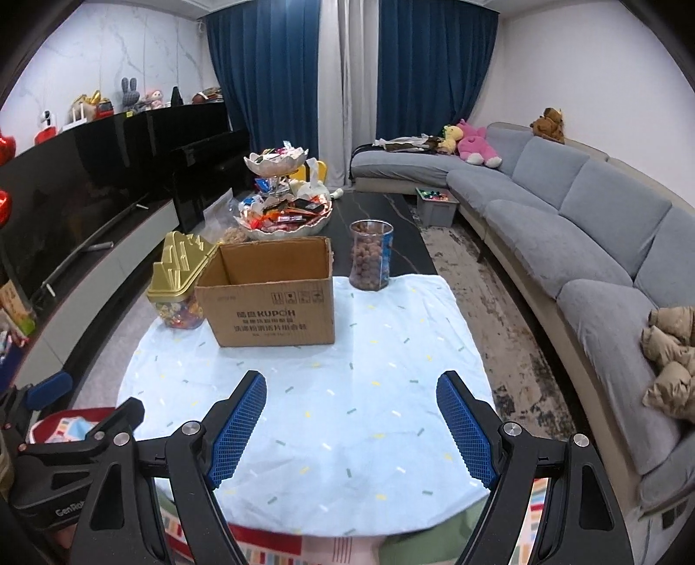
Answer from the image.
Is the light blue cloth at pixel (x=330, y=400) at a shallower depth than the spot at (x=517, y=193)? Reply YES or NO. YES
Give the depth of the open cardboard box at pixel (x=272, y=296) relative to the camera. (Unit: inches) I'd say 16.2 inches.
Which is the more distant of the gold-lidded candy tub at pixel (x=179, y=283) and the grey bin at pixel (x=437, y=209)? The grey bin is the farther one.
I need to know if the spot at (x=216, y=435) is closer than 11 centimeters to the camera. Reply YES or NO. YES
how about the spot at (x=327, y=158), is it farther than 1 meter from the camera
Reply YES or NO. YES
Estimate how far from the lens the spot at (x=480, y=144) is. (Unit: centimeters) It's 191.7 centimeters away.
